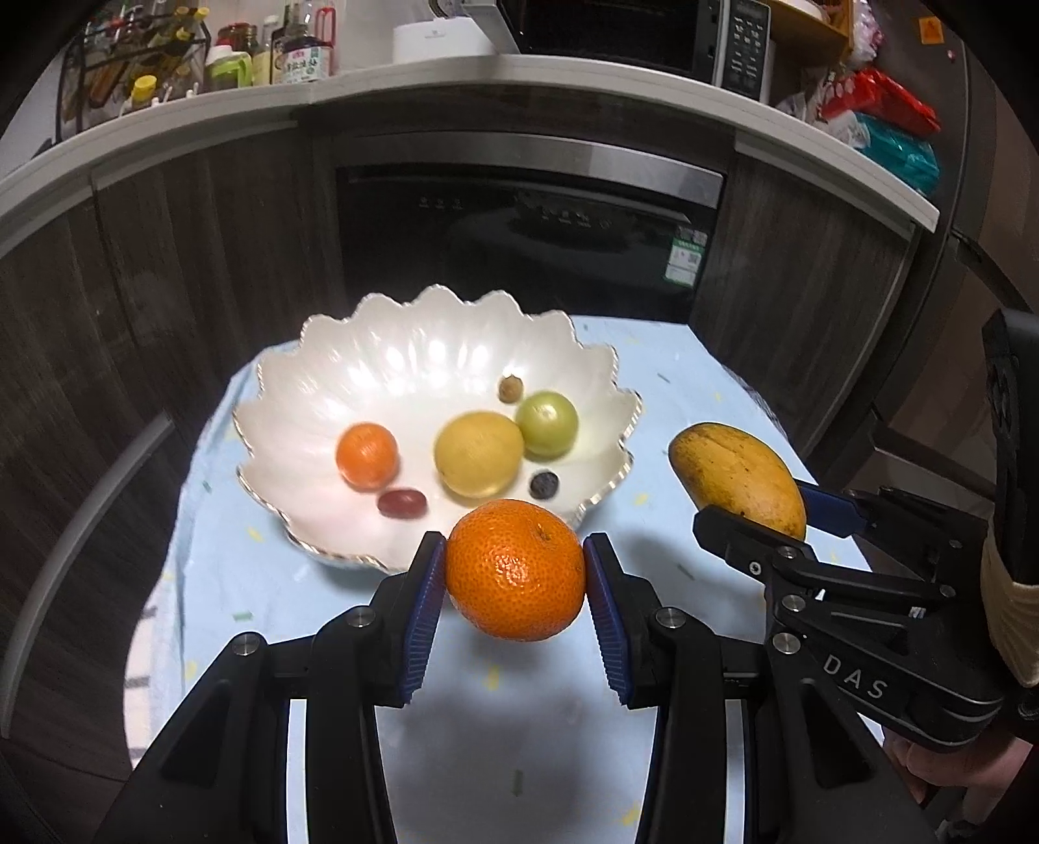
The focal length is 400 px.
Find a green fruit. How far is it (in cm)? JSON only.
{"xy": [546, 417], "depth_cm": 27.5}
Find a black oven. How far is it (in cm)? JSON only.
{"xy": [575, 226], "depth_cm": 48.9}
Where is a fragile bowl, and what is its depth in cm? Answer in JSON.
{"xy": [416, 364], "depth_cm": 35.3}
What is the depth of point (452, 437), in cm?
24.3
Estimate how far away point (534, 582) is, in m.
0.102
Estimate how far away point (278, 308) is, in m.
0.552
